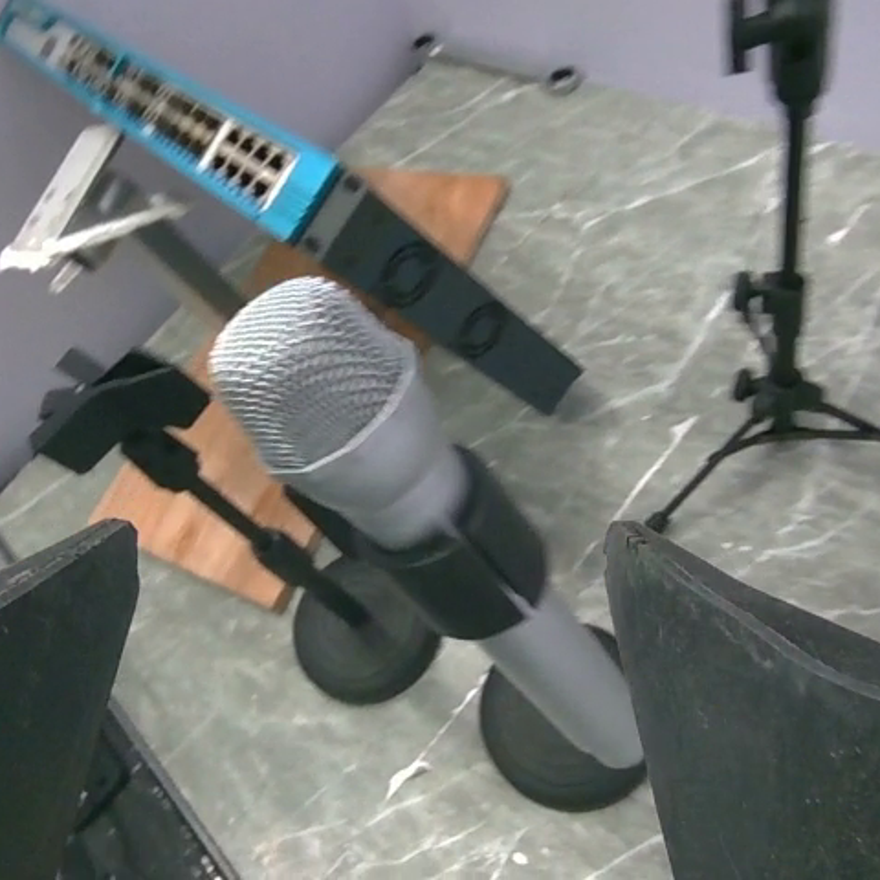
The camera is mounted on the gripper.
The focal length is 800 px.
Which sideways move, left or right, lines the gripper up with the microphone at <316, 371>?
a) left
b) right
a
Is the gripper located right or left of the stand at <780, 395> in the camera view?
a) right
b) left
b
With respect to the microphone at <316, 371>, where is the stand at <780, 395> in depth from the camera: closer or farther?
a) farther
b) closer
a
